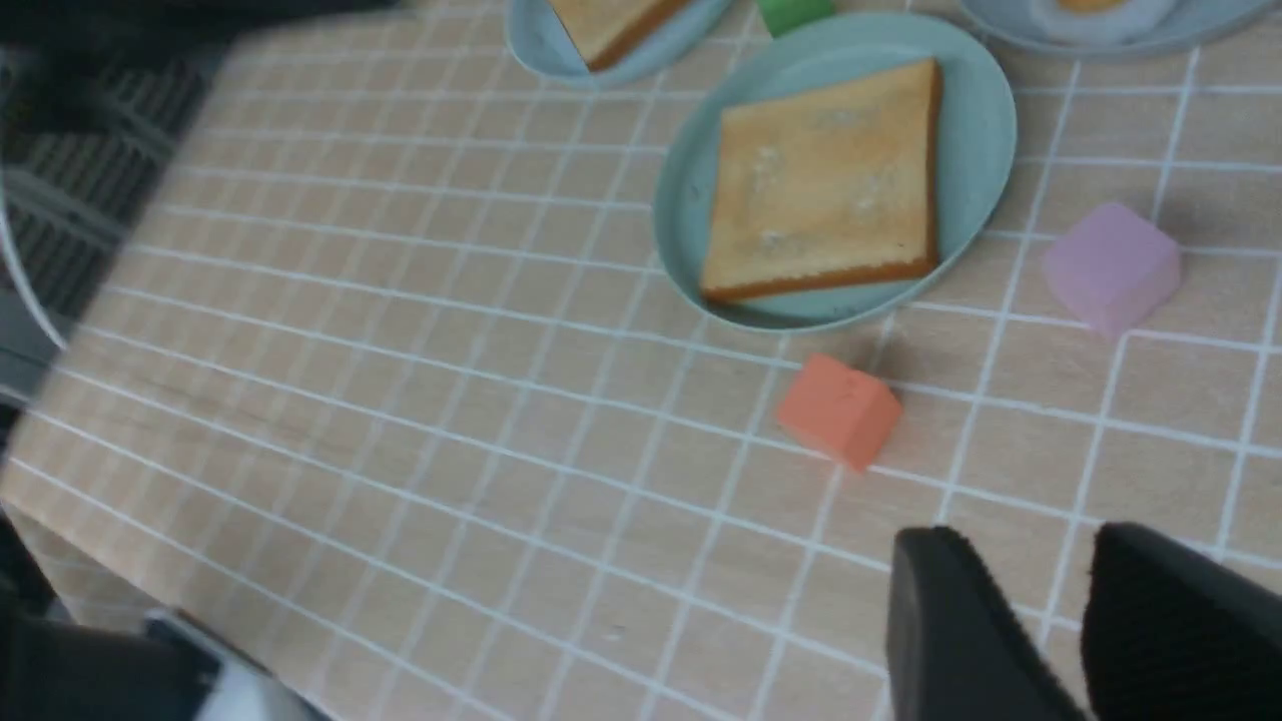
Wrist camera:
<question>how wide would u say the orange block near (840, 410) is
No need to be exact.</question>
<answer>47 mm</answer>
<question>Please tell me the depth of the lilac block near (1110, 264) as seen from the camera. No need to be exact.</question>
<answer>352 mm</answer>
<question>From where this photo was taken, how far away is the orange block near (840, 410)? No need to be exact.</question>
<answer>381 mm</answer>
